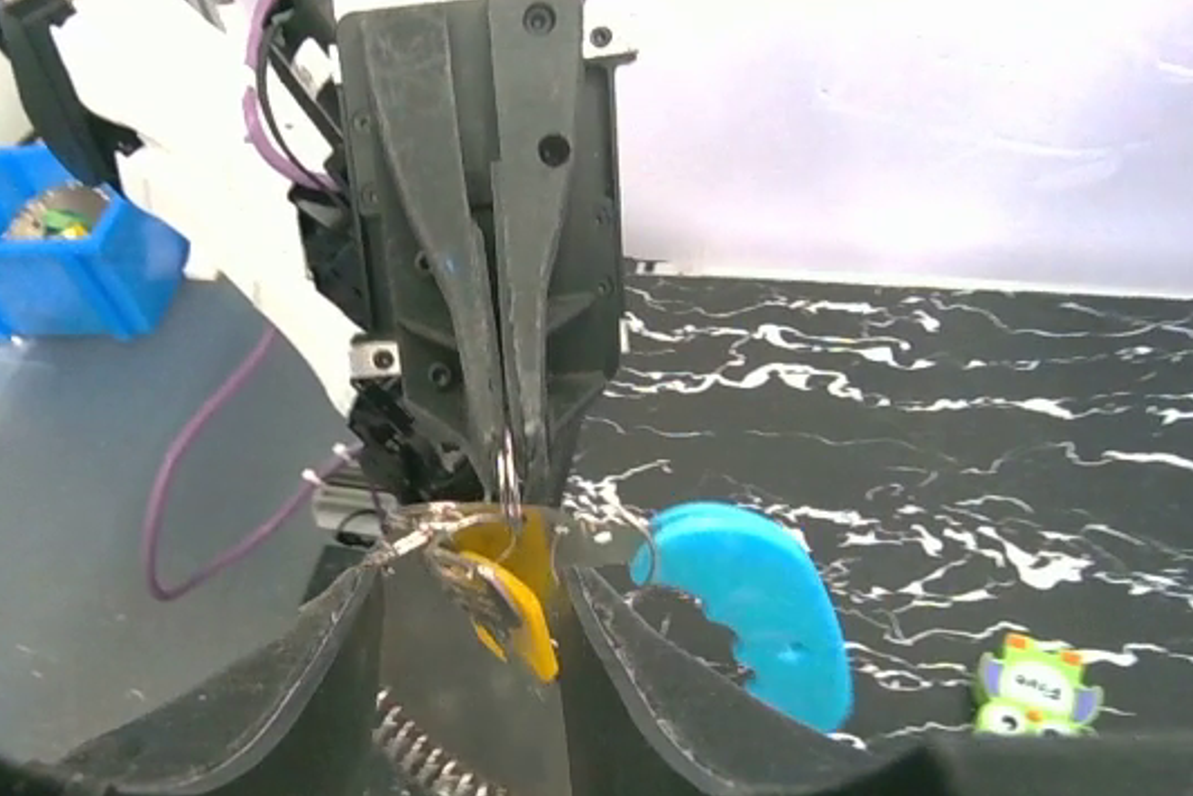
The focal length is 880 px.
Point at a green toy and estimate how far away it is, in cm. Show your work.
Position in the image: (1032, 693)
Edge pixels: (976, 683), (1081, 683)
Apparent span = 1081 - 976 = 105 px
True span ≈ 5.0 cm
Distance from the camera = focal length × true span / apparent span = 880 × 5.0 / 105 = 41.9 cm
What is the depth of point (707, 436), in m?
0.608
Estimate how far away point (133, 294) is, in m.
0.766
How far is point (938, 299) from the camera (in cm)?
64.4
